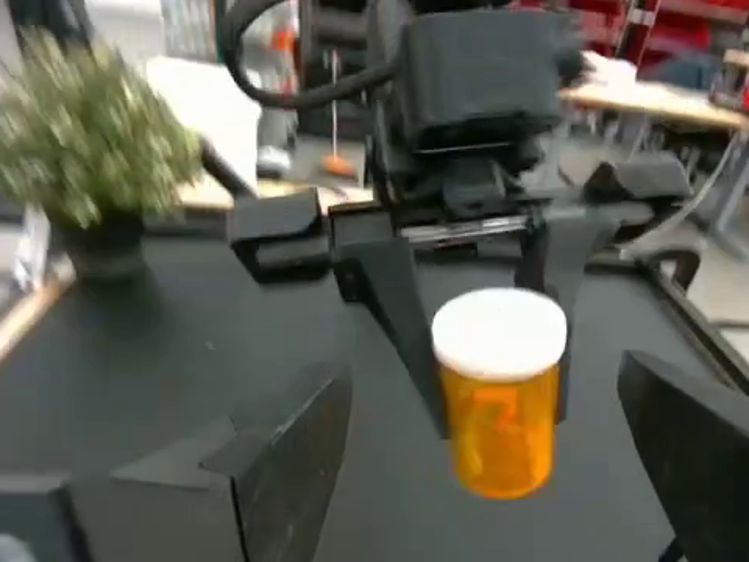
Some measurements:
Query: How far is the white cap beyond where the jaws currently end, along the gripper axis? Use metres. Answer in a sentence.
Result: Projected onto the approach axis, the distance from the fingertips to the white cap comes to 0.051 m.
Query: So if I just push forward from here, do I pass within 0.0072 m of the white cap?
Result: no
